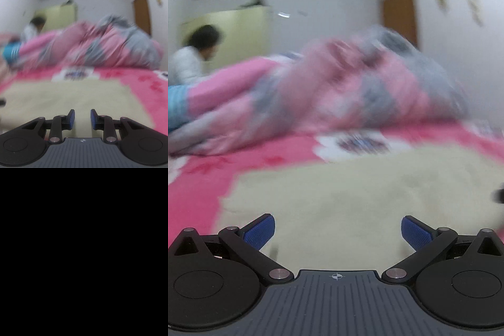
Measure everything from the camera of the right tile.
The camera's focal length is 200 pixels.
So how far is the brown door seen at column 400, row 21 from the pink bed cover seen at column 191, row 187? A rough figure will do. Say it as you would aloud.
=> Two hundred sixty-seven centimetres
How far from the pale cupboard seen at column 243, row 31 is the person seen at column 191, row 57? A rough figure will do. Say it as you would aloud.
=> One hundred twenty-seven centimetres
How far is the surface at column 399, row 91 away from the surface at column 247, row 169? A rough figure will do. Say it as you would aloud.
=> Fifty centimetres
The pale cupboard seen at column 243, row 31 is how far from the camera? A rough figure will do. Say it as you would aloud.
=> One hundred fifty-eight centimetres
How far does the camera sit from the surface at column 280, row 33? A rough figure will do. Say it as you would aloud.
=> Two hundred three centimetres
